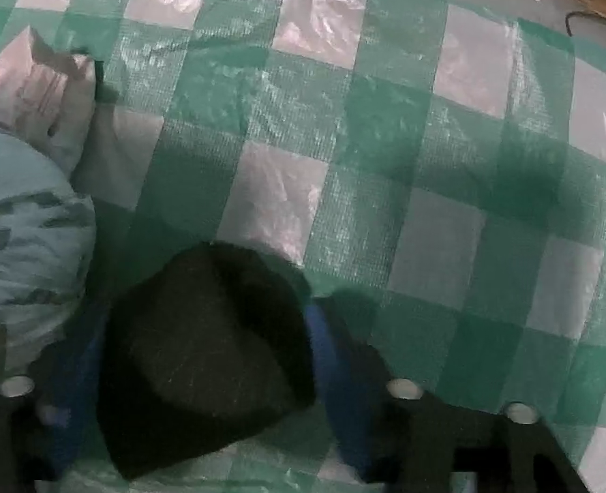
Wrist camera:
Operator: What is the distance between the camera and pixel (452, 250)? Give it in cm. Reply in plain English.
Robot: Approximately 14.2 centimeters.
Operator: Where along the depth axis is pixel (149, 325), counting from the camera? Give it in cm. Reply in plain English.
Robot: Looks like 9.5 centimeters.
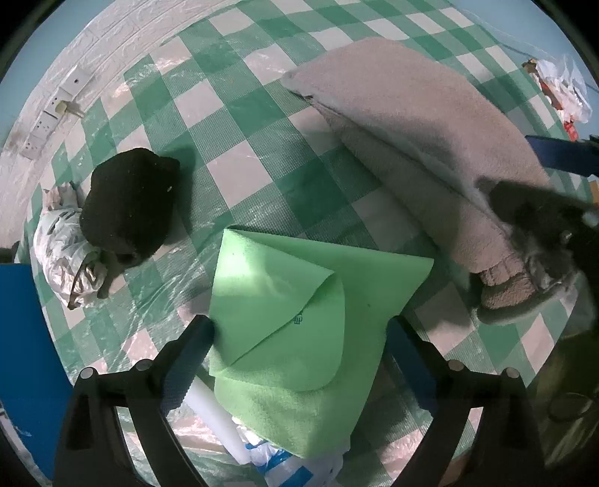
Operator: What is the distance between the camera and pixel (265, 413)? Give it in cm. Reply in plain English.
Robot: Approximately 7.8 centimeters.
Operator: Where along the depth axis is pixel (228, 303), counting from the camera? Give it in cm. Reply in plain English.
Robot: Looks like 10.7 centimeters.
